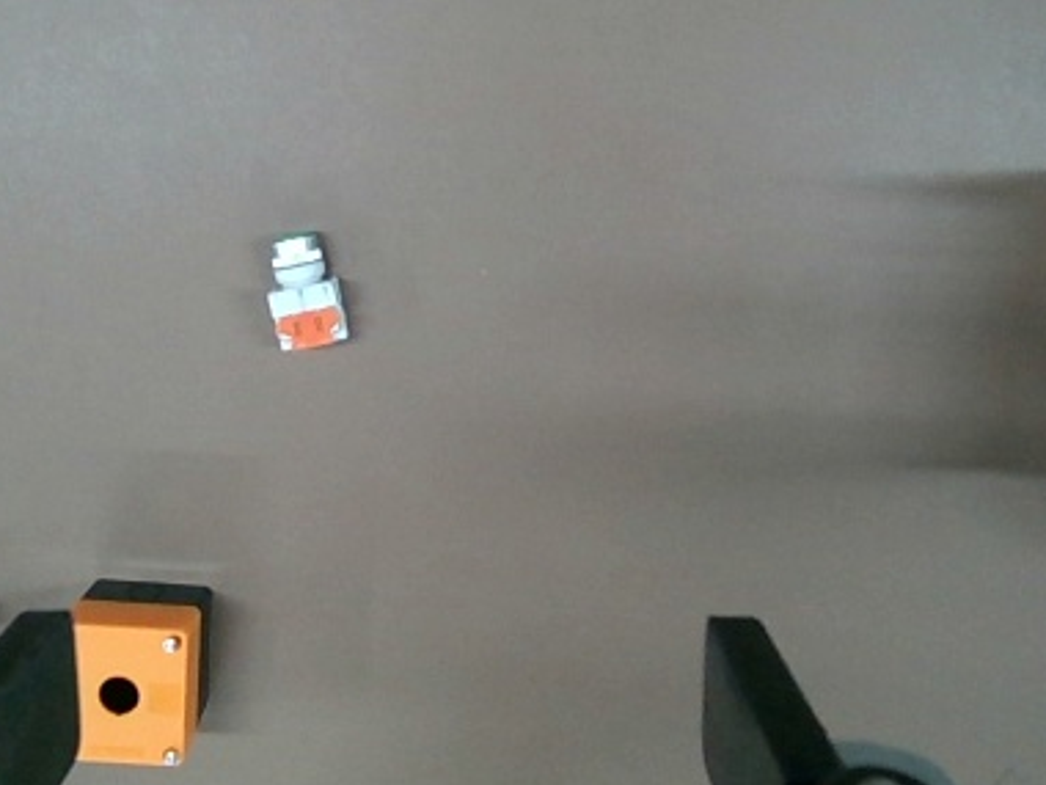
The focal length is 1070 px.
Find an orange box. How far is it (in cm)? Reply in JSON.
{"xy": [139, 632], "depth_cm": 56.6}
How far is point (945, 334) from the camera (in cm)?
61.8
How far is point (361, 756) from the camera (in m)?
0.64
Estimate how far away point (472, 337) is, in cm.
61.4
